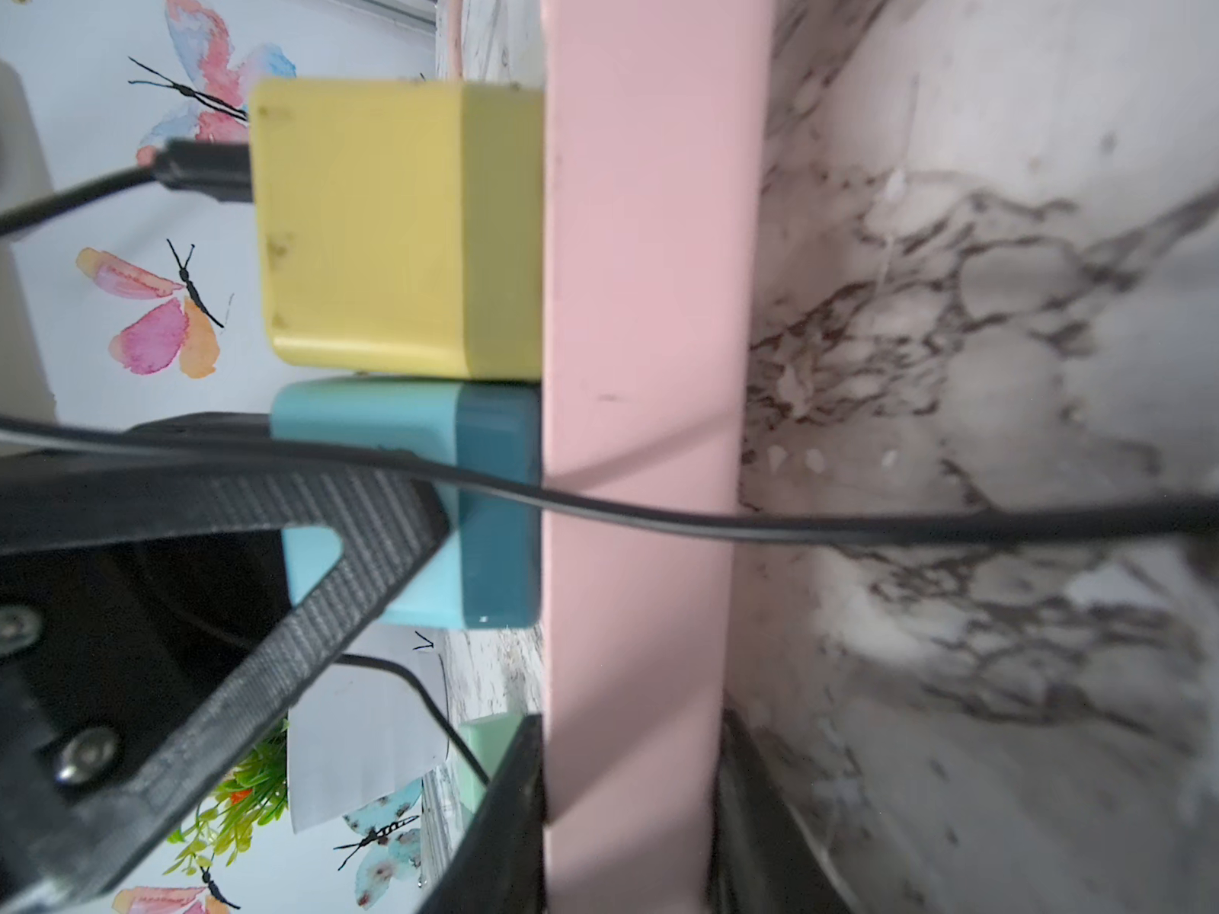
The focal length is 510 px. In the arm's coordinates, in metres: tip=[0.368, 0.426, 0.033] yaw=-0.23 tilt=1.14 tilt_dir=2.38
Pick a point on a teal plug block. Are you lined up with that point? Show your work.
Teal plug block: at (473, 426)
Spot straight below the gripper: (729, 715)
Gap right in the image ≈ 0.004 m
Gap up in the image ≈ 0.054 m
Image right, in the arm's axes = (cos(yaw), sin(yaw)) = (cos(-0.23), sin(-0.23)) = (0.974, -0.228)
Image up, in the arm's axes = (-sin(yaw), cos(yaw)) = (0.228, 0.974)
Move = gap right × image right + gap up × image up = 0.004 × (0.974, -0.228) + 0.054 × (0.228, 0.974) = (0.016, 0.052) m
New position = tip + move = (0.368, 0.426) + (0.016, 0.052) = (0.384, 0.478) m
Distance to move = √(0.016² + 0.052²) = 0.054 m
Lined up (within 0.02 m)? 0.054 ≥ 0.02, so no
